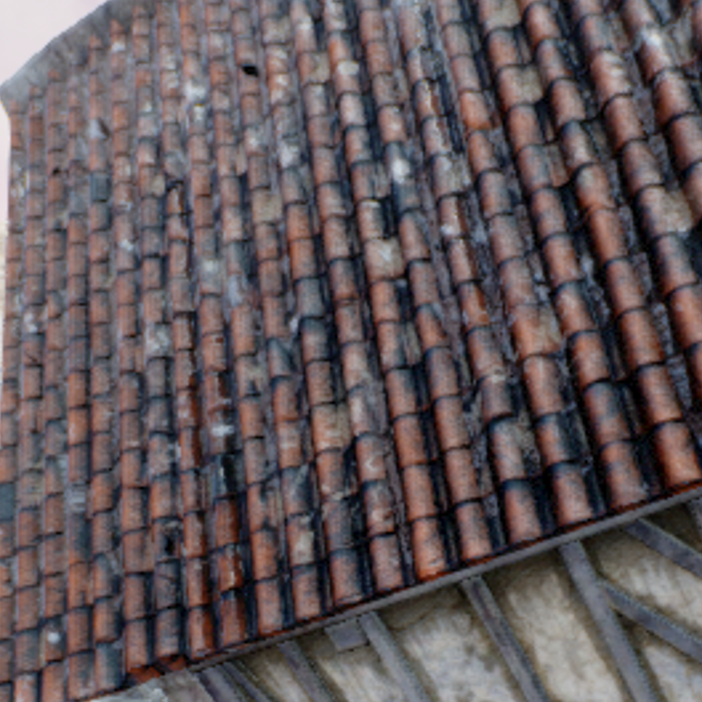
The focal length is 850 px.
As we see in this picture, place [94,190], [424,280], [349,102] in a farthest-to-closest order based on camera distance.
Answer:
[94,190] → [349,102] → [424,280]

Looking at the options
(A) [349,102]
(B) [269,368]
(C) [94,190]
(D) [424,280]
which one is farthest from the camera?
(C) [94,190]

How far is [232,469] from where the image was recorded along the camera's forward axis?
380cm

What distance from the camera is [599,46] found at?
140 inches

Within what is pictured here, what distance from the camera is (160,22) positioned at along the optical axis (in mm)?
5699

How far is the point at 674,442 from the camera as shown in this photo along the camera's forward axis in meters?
2.66

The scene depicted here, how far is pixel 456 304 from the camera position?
11.4 ft

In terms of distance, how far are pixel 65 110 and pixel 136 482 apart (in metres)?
2.95

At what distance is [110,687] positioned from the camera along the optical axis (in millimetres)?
3604

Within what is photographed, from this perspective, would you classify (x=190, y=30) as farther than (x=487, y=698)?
Yes

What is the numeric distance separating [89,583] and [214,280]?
159cm

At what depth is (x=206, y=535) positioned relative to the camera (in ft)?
12.2

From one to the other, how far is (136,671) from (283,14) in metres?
3.47

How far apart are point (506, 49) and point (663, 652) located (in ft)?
8.38

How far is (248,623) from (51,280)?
268 cm

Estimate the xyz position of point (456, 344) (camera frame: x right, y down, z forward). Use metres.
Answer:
(0.42, 0.00, 3.40)

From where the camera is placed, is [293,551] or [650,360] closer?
[650,360]

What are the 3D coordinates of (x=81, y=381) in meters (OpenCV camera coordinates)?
(-1.41, 0.20, 4.69)

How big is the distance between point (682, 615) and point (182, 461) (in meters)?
2.28

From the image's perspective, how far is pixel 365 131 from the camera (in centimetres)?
425

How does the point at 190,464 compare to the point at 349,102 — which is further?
the point at 349,102

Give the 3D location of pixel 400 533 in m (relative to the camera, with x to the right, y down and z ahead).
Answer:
(0.19, 0.70, 3.15)

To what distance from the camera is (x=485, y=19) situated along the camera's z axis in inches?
158
